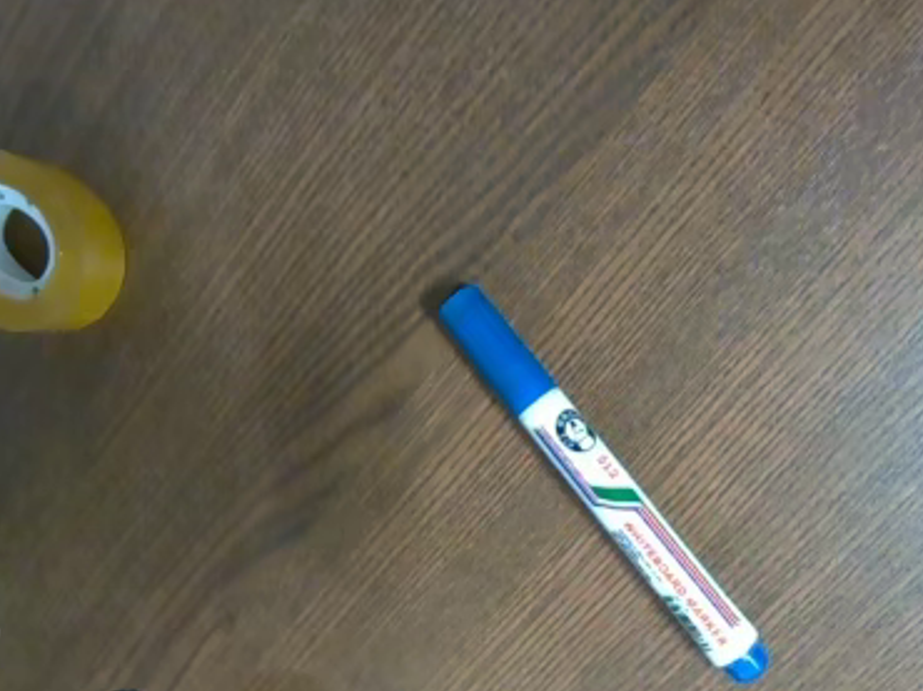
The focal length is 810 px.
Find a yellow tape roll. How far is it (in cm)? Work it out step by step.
Position in the image: (23, 250)
Edges: (22, 158), (22, 330)
Apparent size = 330 - 158 = 172 px
Real size: about 5.2 cm
Depth = focal length * real size / apparent size = 810 * 5.2 / 172 = 24.5 cm
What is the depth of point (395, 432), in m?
0.253
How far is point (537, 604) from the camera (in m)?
0.253
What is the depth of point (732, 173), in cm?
22.7
